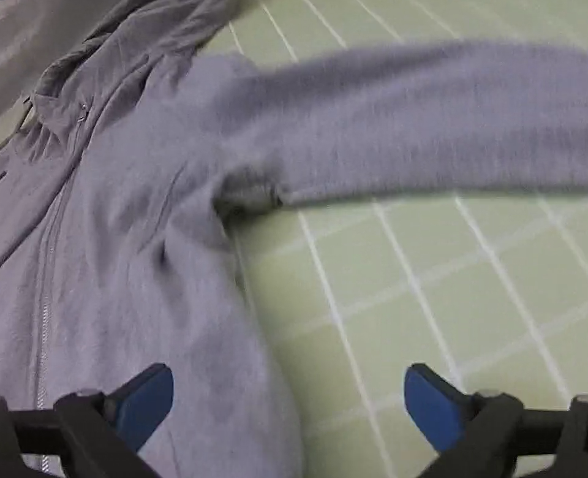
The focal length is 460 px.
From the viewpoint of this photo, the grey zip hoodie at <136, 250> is 240 mm away.
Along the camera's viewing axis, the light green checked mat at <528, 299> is 182 mm out.
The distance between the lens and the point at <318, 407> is 189 mm.
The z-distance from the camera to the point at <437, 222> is 219 mm.
